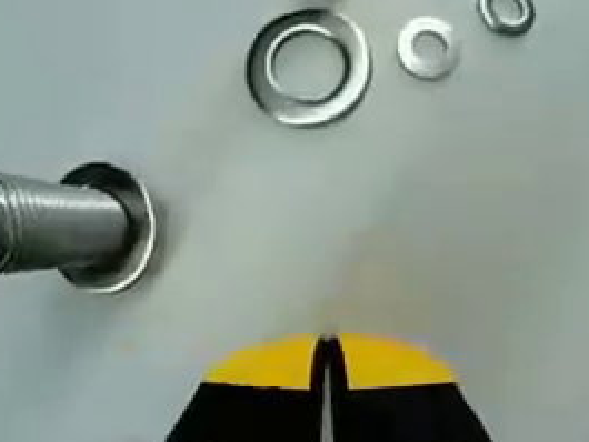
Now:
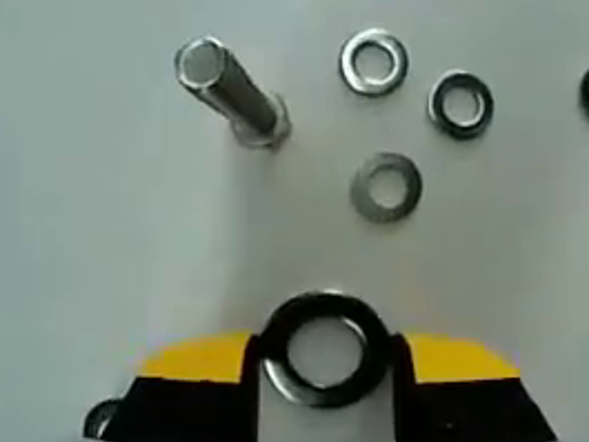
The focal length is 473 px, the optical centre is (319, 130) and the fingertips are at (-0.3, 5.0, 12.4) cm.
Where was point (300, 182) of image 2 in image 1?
[353, 21]
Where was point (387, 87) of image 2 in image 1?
out of view
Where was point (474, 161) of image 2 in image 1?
[507, 57]
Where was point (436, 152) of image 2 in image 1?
[477, 36]
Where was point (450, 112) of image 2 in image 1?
[497, 9]
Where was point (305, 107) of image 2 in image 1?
out of view
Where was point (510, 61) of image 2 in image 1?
out of view
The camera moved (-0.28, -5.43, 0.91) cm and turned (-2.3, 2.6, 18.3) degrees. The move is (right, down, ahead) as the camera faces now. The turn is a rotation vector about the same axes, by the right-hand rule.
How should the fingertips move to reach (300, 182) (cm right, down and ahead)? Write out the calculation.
Match in image 1: (353, 21)
Lens distortion: small
With the camera's turn undone = (353, 21) rotated by (2.3, -2.6, -18.3) degrees = (293, -1)
Shift in y = -1 - 182 = -183 px
Pixels from centre = -1 - 130 = -131 px
Depth = (focal length × move down - pixels from centre × move ahead) / shift = (473 × (-5.43) - (-131) × 0.91) / (-183) = (-2568.39 - (-119.21)) / (-183) = -2449.18 / (-183) = 13.4 cm
Right of the camera = (x - centre x) × depth / focal length = (300 - 319) × 13.4 / 473 = -0.5 cm
Down from the camera = (y - centre y) × depth / focal length = (182 - 130) × 13.4 / 473 = 1.5 cm
From the fingertips = (right, down, depth) - fingertips = (-0.5, 1.5, 13.4) - (-0.3, 5.0, 12.4) = (-0.2, -3.5, 1.0) cm
Would closing now pinch that exact spot? no
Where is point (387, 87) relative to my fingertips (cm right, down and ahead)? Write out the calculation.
Match in image 1: out of view, so can't triangulate
Depth ≈ 13.3 cm
Right of the camera = (x - centre x) × depth / focal length = (387 - 319) × 13.3 / 473 = 1.9 cm
Down from the camera = (y - centre y) × depth / focal length = (87 - 130) × 13.3 / 473 = -1.2 cm
From the fingertips = (right, down, depth) - fingertips = (1.9, -1.2, 13.3) - (-0.3, 5.0, 12.4) = (2.2, -6.2, 0.9) cm
Would closing now pinch that exact spot? no
